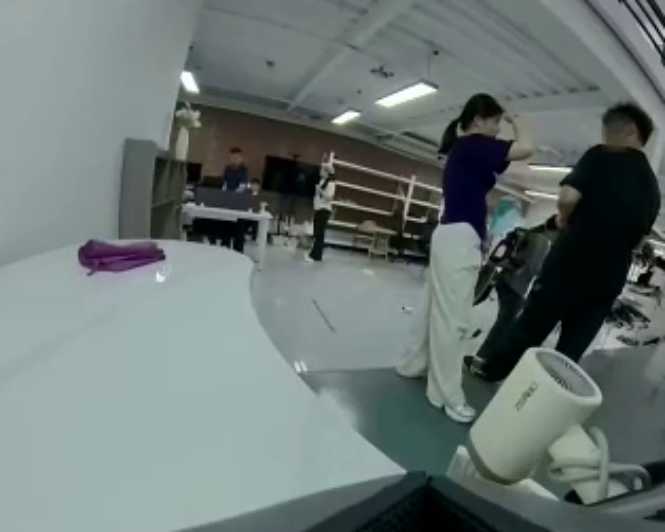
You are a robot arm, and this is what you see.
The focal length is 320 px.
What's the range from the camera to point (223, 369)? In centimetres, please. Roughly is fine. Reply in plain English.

Relative to the camera, point (223, 369) sits at a depth of 33 cm.

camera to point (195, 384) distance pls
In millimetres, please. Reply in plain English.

The camera is separated from point (195, 384) by 301 mm.

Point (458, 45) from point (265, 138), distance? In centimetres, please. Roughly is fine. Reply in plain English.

The real-world distance between point (458, 45) and point (265, 138) is approximately 397 cm.

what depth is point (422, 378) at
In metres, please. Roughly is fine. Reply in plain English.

Seen from the camera, point (422, 378) lies at a depth of 1.78 m.

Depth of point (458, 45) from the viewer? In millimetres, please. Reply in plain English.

Measured from the camera, point (458, 45) is 2620 mm away.

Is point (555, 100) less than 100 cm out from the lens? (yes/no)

no

